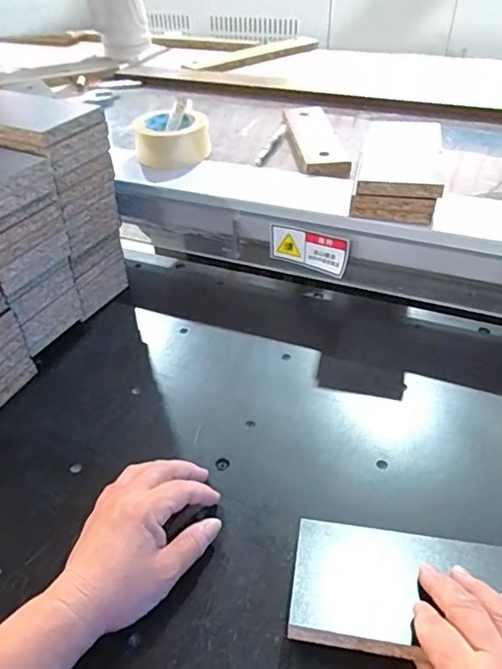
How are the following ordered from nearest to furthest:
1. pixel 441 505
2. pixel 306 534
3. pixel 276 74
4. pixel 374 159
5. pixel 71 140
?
pixel 306 534 → pixel 441 505 → pixel 71 140 → pixel 374 159 → pixel 276 74

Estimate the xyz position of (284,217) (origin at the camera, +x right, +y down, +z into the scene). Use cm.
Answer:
(4.1, -14.5, 64.6)

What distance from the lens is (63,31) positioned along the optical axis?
1.459m

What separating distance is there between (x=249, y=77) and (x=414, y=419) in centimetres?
90.2

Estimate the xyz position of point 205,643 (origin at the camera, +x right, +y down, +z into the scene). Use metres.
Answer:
(-0.032, 0.218, 0.369)

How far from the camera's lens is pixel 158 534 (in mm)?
388

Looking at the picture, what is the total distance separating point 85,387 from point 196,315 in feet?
0.662

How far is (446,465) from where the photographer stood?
0.479 m

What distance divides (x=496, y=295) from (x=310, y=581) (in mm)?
391

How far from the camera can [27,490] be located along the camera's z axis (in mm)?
476

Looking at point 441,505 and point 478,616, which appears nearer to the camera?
point 478,616

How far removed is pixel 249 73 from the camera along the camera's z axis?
1135 millimetres

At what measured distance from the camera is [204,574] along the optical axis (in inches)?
16.02

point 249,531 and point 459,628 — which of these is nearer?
point 459,628

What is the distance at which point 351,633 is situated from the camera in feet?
1.129

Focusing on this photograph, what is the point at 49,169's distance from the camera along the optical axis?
1.732ft

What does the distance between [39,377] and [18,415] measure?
5.3cm

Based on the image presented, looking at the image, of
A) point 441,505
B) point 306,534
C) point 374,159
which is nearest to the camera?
point 306,534

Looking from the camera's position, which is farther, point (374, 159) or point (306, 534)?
point (374, 159)

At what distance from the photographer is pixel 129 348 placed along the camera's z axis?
0.626 meters

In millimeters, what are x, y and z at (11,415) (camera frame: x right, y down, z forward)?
(-252, 85, 550)

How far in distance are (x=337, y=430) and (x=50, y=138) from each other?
0.420 m

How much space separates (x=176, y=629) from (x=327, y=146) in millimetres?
625
